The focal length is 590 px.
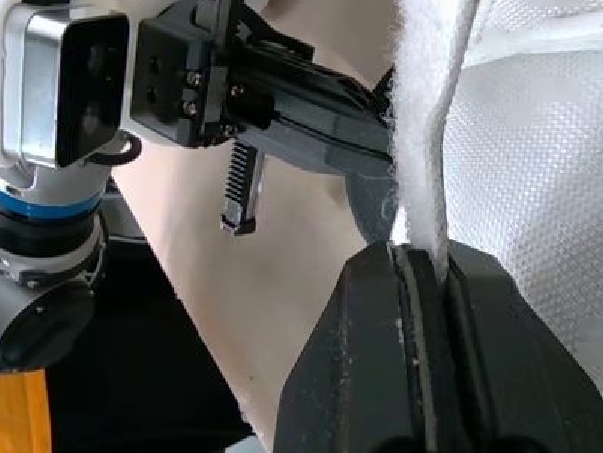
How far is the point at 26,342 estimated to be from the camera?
1.109 feet

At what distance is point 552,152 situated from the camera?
10.4 centimetres

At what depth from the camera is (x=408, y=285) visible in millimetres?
72

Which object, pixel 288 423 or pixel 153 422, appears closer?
pixel 288 423

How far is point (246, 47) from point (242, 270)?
0.504 feet

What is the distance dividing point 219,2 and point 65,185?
0.137 m

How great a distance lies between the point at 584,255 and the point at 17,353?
0.322 meters

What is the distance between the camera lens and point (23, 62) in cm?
15.2

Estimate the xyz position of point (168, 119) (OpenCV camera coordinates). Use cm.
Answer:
(-4.2, -3.4, 19.2)

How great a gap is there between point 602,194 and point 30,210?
0.264 meters

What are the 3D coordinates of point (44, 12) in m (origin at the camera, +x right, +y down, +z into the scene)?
(-0.064, -0.054, 0.153)

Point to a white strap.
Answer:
(411, 93)

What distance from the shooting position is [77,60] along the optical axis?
15.8 centimetres

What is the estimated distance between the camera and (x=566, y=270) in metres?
0.097

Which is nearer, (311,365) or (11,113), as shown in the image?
(311,365)

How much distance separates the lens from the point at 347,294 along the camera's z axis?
0.071 m

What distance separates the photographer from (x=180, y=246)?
0.397 metres

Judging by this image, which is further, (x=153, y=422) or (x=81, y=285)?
(x=153, y=422)
